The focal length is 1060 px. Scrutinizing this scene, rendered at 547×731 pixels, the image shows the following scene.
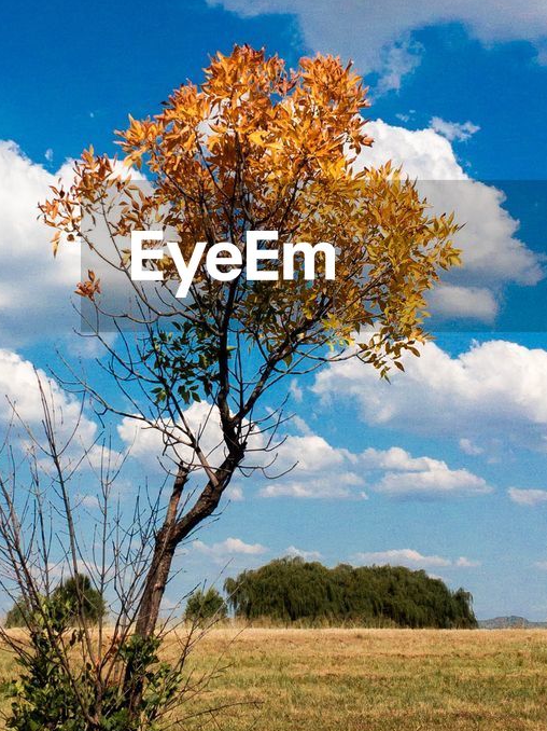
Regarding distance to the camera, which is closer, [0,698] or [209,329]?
[209,329]

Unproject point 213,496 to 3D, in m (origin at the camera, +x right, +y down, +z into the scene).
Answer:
(-0.49, 1.05, 8.84)

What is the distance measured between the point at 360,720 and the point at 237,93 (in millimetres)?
12114

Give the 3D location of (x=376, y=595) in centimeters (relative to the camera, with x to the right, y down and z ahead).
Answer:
(539, 1200, 5800)

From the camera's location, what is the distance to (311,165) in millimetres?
8380

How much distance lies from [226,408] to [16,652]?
99.3 inches

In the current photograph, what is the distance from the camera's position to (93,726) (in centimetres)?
830

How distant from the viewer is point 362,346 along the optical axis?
8.97 meters

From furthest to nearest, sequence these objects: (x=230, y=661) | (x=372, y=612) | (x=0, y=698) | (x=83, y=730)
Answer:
(x=372, y=612) > (x=230, y=661) > (x=0, y=698) > (x=83, y=730)

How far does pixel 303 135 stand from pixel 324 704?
1406cm

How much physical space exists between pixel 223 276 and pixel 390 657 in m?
21.0

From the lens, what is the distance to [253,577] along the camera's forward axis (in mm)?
58219

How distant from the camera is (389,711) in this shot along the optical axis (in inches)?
747

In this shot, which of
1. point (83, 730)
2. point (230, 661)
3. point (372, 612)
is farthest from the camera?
point (372, 612)

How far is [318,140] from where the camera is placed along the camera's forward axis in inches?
323

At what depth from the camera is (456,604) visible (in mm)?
57650

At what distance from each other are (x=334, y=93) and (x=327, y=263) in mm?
1393

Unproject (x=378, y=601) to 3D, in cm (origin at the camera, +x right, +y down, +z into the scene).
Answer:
(545, 1217, 5752)

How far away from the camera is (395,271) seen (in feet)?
28.7

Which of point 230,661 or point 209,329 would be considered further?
point 230,661

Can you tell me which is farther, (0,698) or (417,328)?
(0,698)

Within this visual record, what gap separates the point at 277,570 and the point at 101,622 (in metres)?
50.7

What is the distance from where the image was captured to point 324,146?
825cm
